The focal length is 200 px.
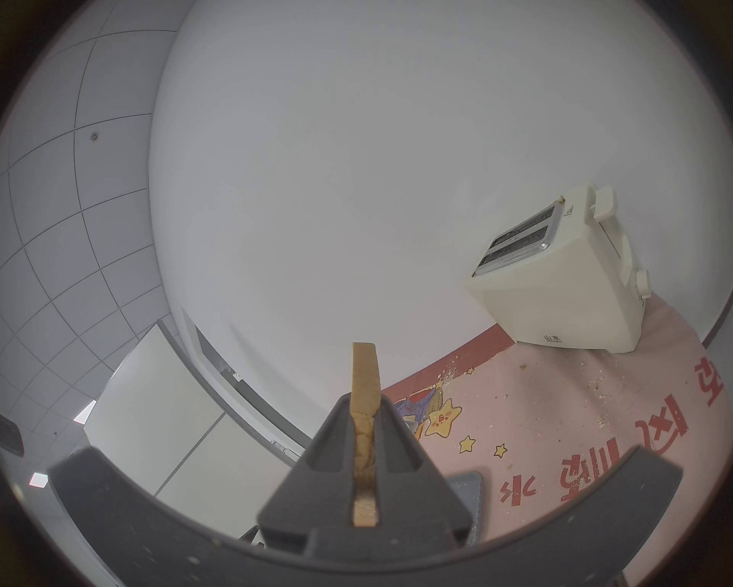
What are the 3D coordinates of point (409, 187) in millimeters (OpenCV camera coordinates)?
(86, -208, 357)

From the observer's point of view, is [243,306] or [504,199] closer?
[504,199]

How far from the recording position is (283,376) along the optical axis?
1016 millimetres

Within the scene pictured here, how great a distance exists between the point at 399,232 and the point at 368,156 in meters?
0.173

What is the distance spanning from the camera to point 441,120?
27.3 centimetres

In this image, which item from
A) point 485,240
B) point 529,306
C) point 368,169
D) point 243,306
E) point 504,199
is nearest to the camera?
point 529,306

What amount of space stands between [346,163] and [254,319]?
2.615ft

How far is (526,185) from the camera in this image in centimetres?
26.3

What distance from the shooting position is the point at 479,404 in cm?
28.0

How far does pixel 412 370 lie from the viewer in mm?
577

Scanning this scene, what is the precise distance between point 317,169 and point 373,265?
0.882ft

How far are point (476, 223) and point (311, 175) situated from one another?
38.4cm

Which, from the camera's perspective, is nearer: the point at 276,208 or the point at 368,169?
the point at 368,169

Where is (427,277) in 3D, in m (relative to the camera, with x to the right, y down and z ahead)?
(0.135, -0.036, 0.428)

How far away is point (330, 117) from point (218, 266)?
2.711ft

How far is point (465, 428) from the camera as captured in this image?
266mm

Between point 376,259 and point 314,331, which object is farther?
point 314,331

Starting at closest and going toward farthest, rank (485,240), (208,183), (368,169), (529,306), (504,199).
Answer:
(529,306), (504,199), (485,240), (368,169), (208,183)

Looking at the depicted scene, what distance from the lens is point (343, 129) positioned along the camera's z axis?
1.140ft

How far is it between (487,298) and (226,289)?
3.501ft

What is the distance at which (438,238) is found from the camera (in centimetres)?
38.0

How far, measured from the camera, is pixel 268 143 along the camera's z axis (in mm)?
425

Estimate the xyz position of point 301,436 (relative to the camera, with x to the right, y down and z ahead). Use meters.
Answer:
(-0.954, 2.103, 2.449)
